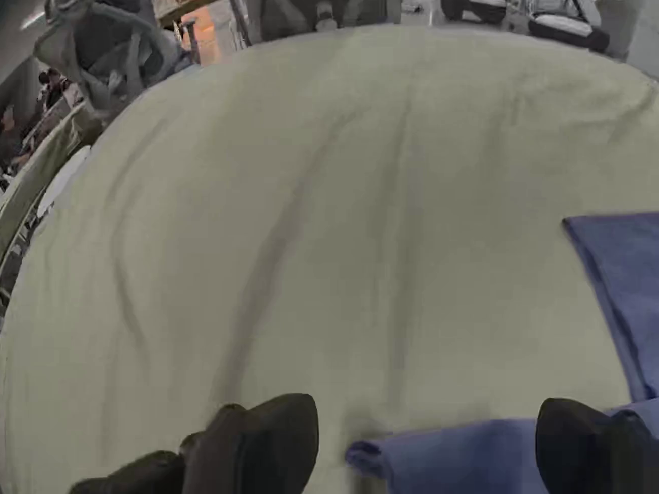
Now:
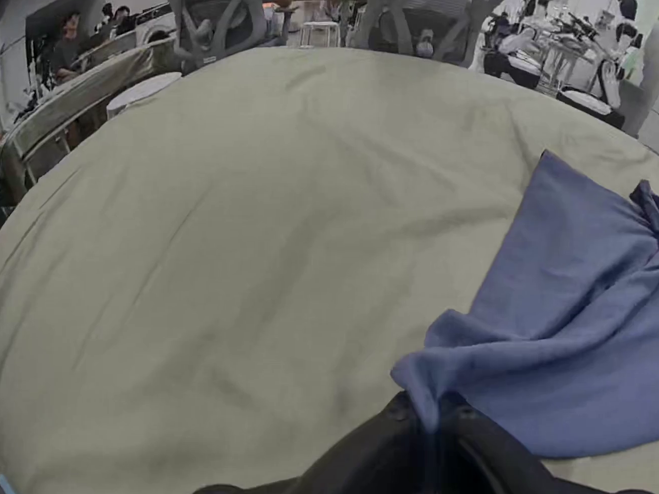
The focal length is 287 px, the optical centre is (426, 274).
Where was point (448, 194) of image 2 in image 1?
[214, 357]
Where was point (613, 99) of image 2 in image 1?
[593, 17]
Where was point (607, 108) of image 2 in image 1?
[587, 27]
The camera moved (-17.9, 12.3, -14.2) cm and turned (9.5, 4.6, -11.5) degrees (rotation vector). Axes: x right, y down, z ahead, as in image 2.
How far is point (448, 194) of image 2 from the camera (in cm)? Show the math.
Match in image 1: (214, 357)
Lens distortion: too large to triangulate
Depth ≈ 26.9 cm
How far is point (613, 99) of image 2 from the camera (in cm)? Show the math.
Match in image 1: (593, 17)
Lens distortion: too large to triangulate
Depth ≈ 210.2 cm
